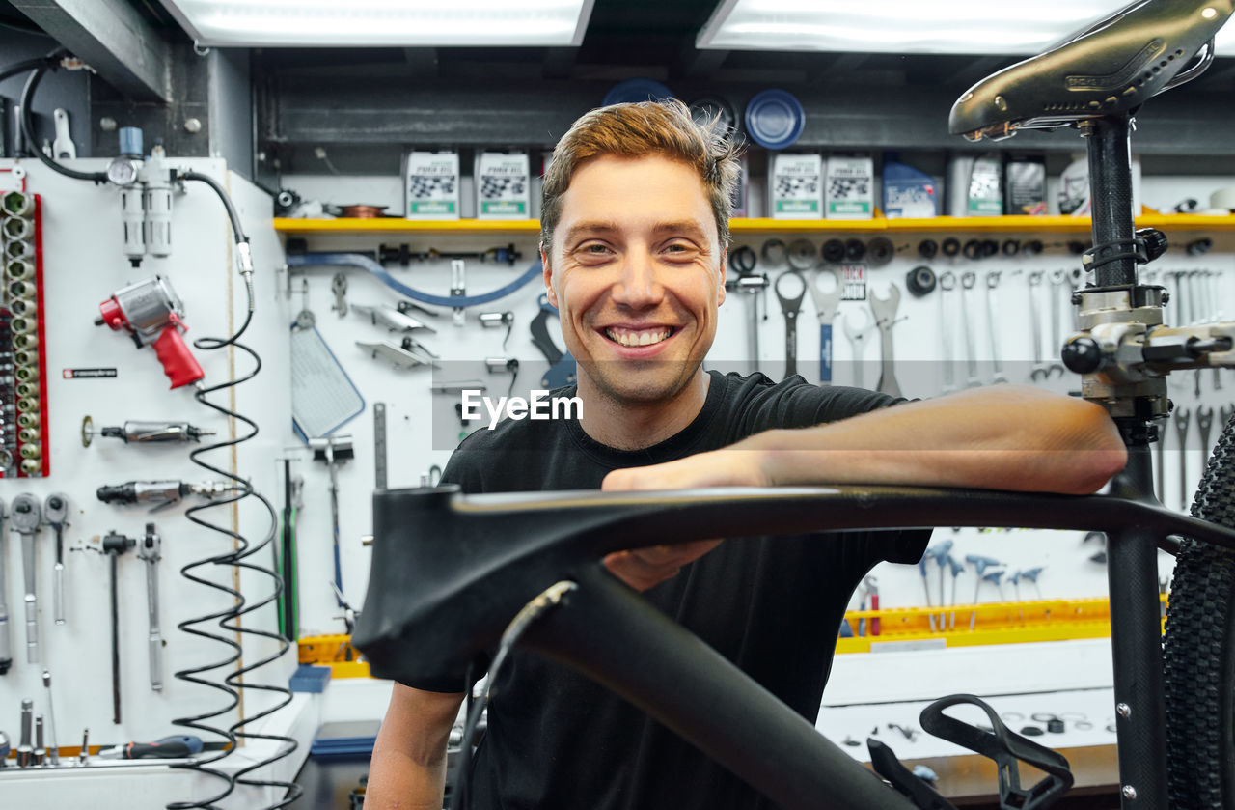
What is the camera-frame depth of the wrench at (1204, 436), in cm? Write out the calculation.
Edge pixels: (1204, 408), (1203, 471)
True span across the line of sight ~ 22.1 cm
Apparent span = sqrt((1204 - 1203)**2 + (471 - 408)**2) = 63 px
Focal length ~ 740 px
Depth = focal length * true span / apparent span = 740 * 22.1 / 63 = 259.6 cm
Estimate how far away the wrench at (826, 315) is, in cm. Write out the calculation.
Edge pixels: (826, 269), (826, 383)
True span across the line of sight ~ 38.8 cm
Apparent span = 383 - 269 = 114 px
Depth = focal length * true span / apparent span = 740 * 38.8 / 114 = 251.9 cm
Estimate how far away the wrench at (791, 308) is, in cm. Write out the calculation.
Edge pixels: (785, 271), (796, 372)
True span across the line of sight ~ 34.6 cm
Apparent span = sqrt((796 - 785)**2 + (372 - 271)**2) = 102 px
Depth = focal length * true span / apparent span = 740 * 34.6 / 102 = 251.0 cm
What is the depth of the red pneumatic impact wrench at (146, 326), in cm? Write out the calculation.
Edge pixels: (136, 283), (172, 388)
True span across the line of sight ~ 27.5 cm
Apparent span = sqrt((172 - 136)**2 + (388 - 283)**2) = 111 px
Depth = focal length * true span / apparent span = 740 * 27.5 / 111 = 183.3 cm
